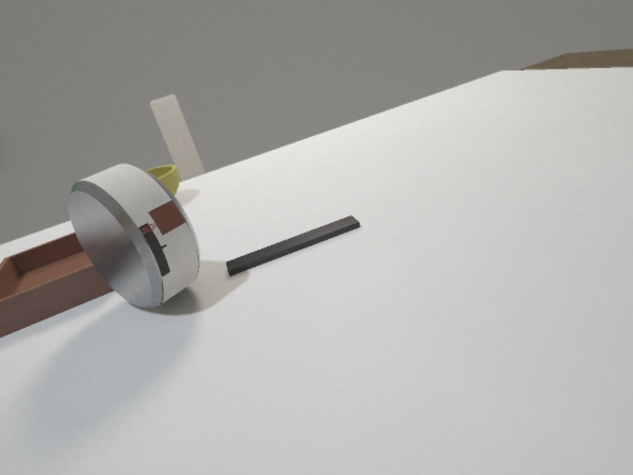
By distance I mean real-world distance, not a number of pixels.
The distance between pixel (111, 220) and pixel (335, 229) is 13.6 centimeters.
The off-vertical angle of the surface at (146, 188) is 45°.
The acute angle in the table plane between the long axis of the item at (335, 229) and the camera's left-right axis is 16°.
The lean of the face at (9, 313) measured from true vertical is 0°.
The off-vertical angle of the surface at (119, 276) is 0°.
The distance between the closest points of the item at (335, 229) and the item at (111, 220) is 1.8 centimeters.
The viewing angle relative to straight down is 67°.
